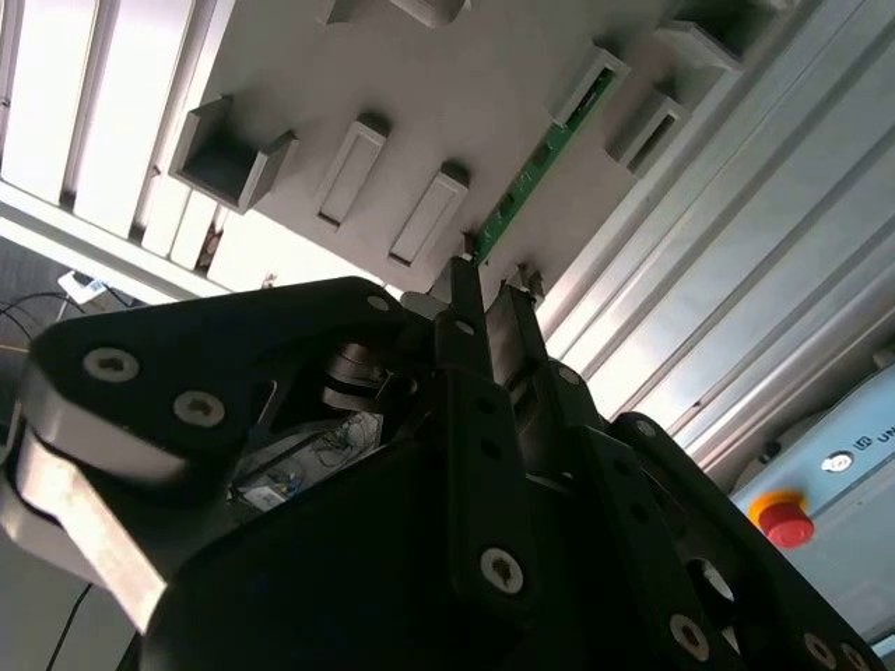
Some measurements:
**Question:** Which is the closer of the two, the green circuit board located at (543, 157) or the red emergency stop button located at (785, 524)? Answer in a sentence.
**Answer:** The green circuit board is nearer.

